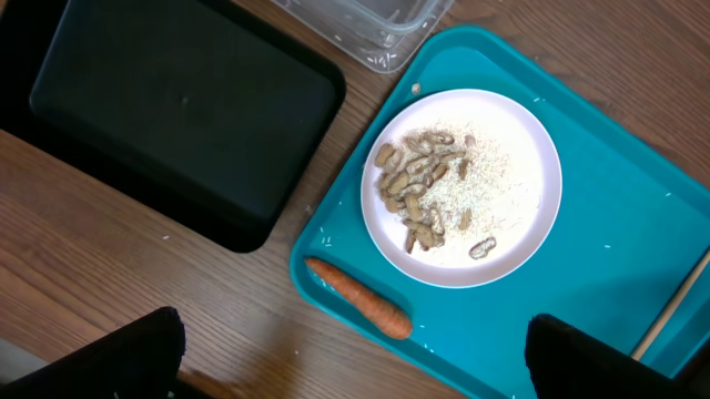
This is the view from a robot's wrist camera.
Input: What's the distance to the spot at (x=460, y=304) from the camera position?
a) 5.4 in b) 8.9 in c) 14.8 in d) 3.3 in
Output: c
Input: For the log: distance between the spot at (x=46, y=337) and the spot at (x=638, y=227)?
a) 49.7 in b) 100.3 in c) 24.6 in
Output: c
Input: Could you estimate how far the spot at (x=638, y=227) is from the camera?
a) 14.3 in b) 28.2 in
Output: a
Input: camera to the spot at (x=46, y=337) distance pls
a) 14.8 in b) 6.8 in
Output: a
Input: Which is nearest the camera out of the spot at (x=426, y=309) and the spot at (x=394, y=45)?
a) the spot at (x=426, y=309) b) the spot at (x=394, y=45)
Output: b
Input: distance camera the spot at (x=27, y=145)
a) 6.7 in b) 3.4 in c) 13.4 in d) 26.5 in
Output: c
